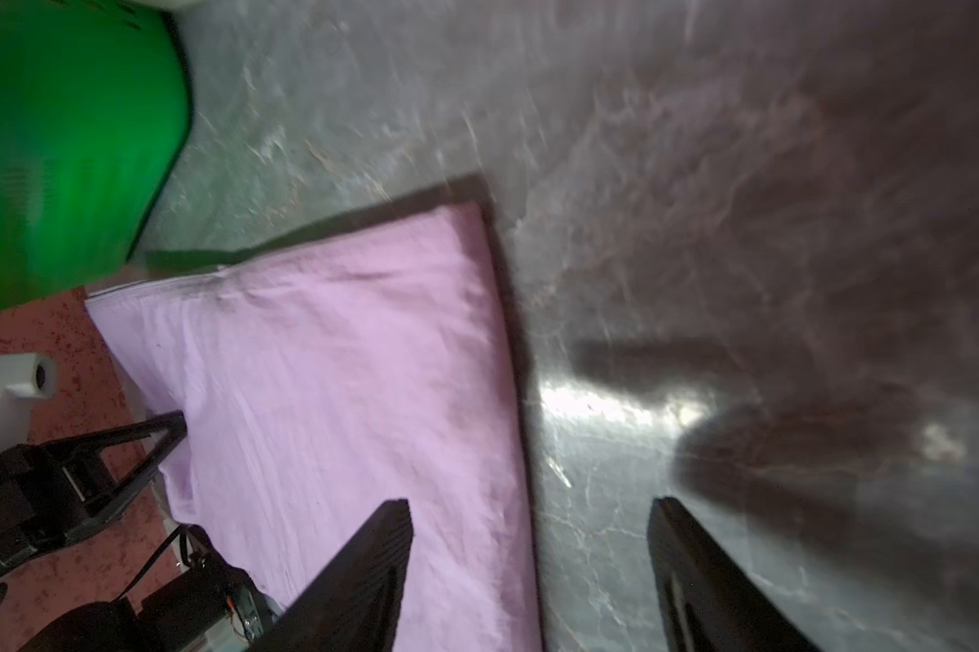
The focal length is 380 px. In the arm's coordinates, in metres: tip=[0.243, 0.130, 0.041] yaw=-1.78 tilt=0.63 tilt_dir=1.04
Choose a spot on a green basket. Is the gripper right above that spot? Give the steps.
Green basket: at (88, 89)
Where the gripper would land: (582, 457)
Error right in the picture ≈ -0.227 m
Error up in the picture ≈ 0.115 m
Picture right, in the arm's axes = (cos(yaw), sin(yaw)) = (cos(-1.78), sin(-1.78)) = (-0.208, -0.978)
Picture up, in the arm's axes = (-sin(yaw), cos(yaw)) = (0.978, -0.208)
Move = error right × picture right + error up × picture up = -0.227 × (-0.208, -0.978) + 0.115 × (0.978, -0.208) = (0.160, 0.198) m
New position = tip + move = (0.243, 0.130) + (0.160, 0.198) = (0.403, 0.328) m
Distance to move = √(0.160² + 0.198²) = 0.255 m
Lined up (within 0.02 m)? 0.255 ≥ 0.02, so no
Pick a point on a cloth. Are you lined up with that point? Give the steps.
Cloth: at (329, 362)
Where the gripper would land: (582, 457)
Error right in the picture ≈ -0.122 m
Error up in the picture ≈ 0.004 m
Picture right, in the arm's axes = (cos(yaw), sin(yaw)) = (cos(-1.78), sin(-1.78)) = (-0.208, -0.978)
Picture up, in the arm's axes = (-sin(yaw), cos(yaw)) = (0.978, -0.208)
Move = error right × picture right + error up × picture up = -0.122 × (-0.208, -0.978) + 0.004 × (0.978, -0.208) = (0.029, 0.118) m
New position = tip + move = (0.243, 0.130) + (0.029, 0.118) = (0.272, 0.248) m
Distance to move = √(0.029² + 0.118²) = 0.122 m
Lined up (within 0.02 m)? 0.122 ≥ 0.02, so no
